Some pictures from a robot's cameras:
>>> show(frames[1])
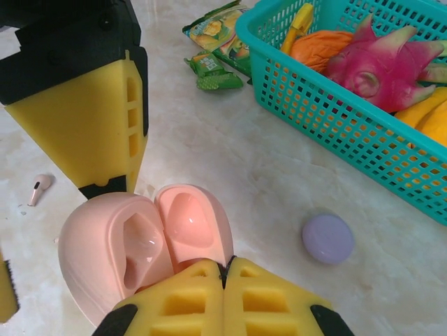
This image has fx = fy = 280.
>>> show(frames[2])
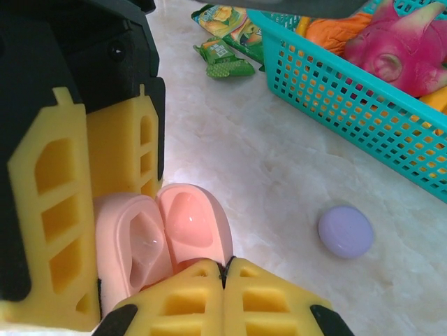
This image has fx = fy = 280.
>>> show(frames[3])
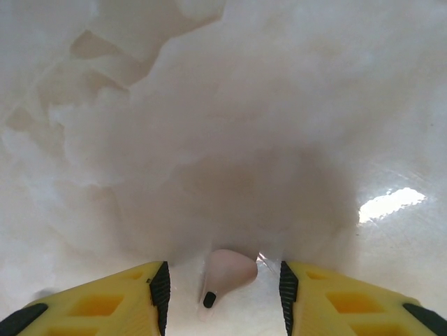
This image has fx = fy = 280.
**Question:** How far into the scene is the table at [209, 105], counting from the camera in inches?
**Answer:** 3.2

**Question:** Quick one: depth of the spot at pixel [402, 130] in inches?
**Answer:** 2.9

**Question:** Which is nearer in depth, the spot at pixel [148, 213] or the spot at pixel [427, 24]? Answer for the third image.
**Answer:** spot at pixel [427, 24]

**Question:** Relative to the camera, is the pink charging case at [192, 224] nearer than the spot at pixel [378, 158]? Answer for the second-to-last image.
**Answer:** Yes.

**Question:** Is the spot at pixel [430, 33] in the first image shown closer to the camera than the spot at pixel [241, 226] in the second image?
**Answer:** No.

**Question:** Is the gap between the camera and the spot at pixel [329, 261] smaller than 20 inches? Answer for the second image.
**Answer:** Yes.

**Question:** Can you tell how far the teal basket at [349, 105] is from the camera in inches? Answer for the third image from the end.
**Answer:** 9.6

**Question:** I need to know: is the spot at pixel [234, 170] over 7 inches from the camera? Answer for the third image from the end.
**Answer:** Yes.

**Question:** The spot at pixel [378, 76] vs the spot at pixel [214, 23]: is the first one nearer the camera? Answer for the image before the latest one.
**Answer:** Yes.

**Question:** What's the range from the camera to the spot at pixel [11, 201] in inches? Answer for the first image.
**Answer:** 10.5

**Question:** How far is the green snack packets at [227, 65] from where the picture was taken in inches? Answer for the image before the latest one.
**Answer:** 13.7

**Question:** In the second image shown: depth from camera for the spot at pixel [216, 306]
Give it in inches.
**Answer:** 2.5

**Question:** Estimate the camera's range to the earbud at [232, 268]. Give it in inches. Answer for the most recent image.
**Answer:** 3.4

